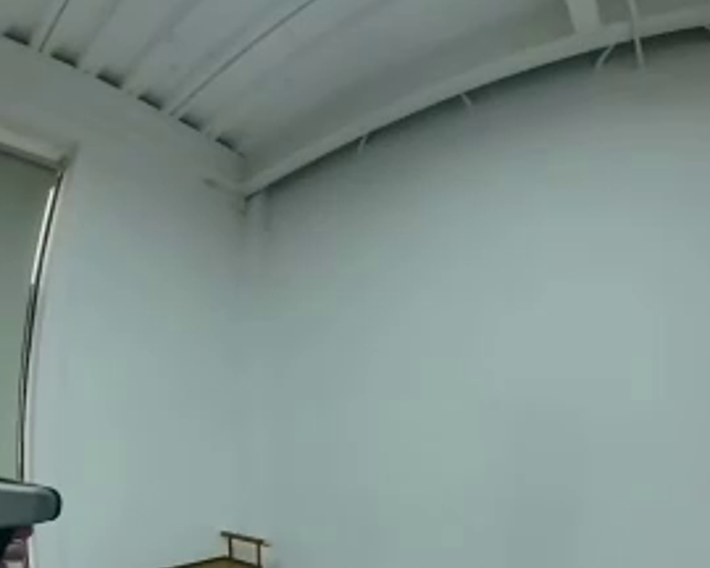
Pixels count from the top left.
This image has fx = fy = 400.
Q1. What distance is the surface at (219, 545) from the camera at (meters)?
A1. 1.67

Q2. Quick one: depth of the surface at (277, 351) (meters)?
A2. 2.04

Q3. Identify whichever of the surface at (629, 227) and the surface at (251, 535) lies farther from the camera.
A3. surface at (251, 535)

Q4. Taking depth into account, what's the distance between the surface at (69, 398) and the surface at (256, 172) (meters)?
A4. 1.53

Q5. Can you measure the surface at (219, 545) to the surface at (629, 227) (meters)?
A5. 2.29

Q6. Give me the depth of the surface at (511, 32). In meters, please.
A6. 1.51

